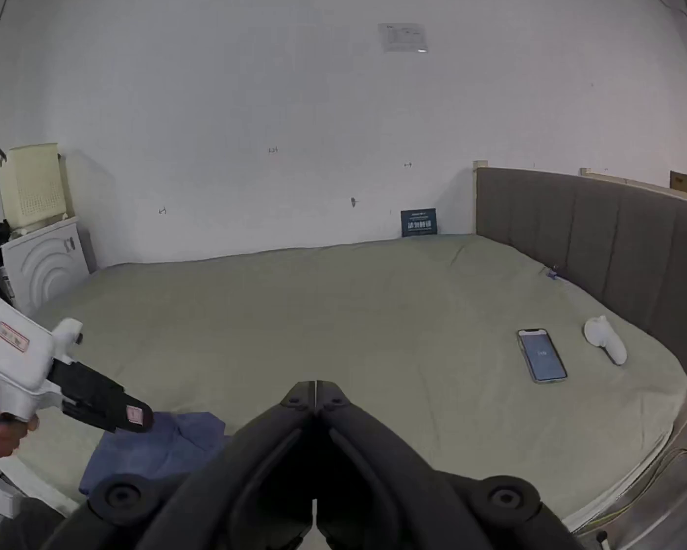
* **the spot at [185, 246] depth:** 127.9 cm
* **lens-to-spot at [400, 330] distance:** 57.8 cm
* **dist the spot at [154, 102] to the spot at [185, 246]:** 78.9 cm
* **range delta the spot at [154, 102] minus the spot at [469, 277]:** 23.6 cm
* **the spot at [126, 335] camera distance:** 58.1 cm
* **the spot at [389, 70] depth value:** 103.0 cm
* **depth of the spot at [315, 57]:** 99.3 cm
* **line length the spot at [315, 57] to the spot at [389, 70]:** 34.0 cm
